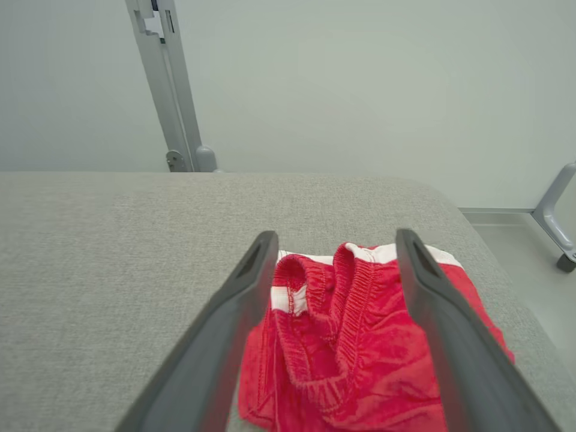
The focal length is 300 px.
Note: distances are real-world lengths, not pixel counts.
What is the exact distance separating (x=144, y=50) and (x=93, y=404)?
1.902 feet

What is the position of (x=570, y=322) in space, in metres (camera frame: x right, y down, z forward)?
(0.650, 0.247, 0.594)

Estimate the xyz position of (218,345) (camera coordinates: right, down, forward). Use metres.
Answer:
(-0.015, 0.029, 0.069)

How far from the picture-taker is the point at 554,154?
2.238 ft

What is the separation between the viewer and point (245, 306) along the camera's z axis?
3.17 inches

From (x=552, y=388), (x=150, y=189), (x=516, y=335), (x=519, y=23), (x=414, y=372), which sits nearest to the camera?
(x=414, y=372)

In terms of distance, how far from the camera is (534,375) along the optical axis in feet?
0.654

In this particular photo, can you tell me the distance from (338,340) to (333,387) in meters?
0.033

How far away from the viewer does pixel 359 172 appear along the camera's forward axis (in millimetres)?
733

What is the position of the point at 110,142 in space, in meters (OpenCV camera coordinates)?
(-0.379, -0.158, 0.677)

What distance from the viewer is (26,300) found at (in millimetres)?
236

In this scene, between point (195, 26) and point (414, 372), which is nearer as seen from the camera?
point (414, 372)

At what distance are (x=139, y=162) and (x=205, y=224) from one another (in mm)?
492

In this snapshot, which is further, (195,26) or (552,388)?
(195,26)

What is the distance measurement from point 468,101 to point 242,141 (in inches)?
20.30

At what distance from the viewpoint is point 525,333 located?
0.744ft

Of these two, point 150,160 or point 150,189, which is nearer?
point 150,189

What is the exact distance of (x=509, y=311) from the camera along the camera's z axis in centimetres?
24.2

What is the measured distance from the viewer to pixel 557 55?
534 mm

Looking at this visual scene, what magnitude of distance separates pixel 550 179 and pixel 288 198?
2.702 ft

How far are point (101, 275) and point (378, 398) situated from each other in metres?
0.228

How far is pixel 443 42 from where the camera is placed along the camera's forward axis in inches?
21.19

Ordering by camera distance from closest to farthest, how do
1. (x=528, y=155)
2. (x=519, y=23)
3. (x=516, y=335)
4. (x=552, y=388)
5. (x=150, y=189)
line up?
1. (x=552, y=388)
2. (x=516, y=335)
3. (x=150, y=189)
4. (x=519, y=23)
5. (x=528, y=155)
